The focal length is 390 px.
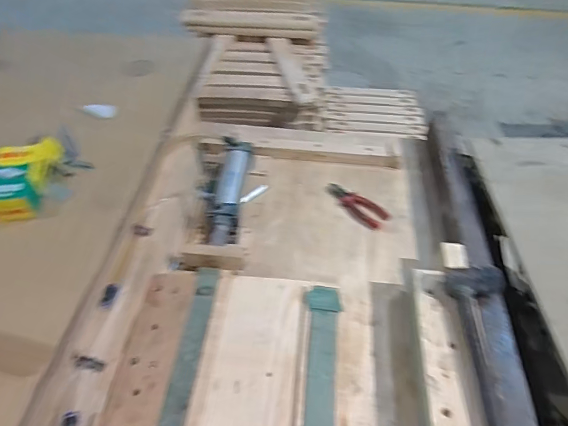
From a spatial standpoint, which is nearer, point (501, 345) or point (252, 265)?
point (501, 345)

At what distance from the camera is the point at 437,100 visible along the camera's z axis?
2.50 meters

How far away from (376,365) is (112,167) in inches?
23.07

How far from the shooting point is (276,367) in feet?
2.14

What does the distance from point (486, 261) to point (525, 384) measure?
0.690 feet

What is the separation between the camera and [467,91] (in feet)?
7.93

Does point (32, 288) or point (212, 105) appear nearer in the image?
point (32, 288)

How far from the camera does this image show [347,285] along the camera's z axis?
2.514 feet

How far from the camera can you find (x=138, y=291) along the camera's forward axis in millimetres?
669

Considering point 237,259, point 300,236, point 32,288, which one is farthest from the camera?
point 300,236

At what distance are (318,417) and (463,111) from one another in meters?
2.29

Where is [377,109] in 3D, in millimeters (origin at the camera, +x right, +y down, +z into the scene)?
(478, -528, 1995)

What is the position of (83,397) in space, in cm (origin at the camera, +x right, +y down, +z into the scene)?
(-27.8, 25.6, 55.5)

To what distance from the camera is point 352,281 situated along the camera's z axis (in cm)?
77.1

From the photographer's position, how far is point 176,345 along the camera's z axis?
0.62m

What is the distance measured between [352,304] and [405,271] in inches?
5.28

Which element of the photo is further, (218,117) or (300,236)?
(218,117)

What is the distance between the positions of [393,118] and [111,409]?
1743 mm

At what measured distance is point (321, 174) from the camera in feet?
3.08

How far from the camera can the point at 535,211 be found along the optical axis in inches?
28.28

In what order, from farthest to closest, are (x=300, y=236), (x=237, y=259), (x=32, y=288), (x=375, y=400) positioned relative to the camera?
(x=300, y=236)
(x=237, y=259)
(x=375, y=400)
(x=32, y=288)

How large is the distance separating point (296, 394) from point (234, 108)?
2.834ft

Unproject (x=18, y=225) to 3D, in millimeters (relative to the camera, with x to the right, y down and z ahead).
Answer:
(-402, 19, 611)
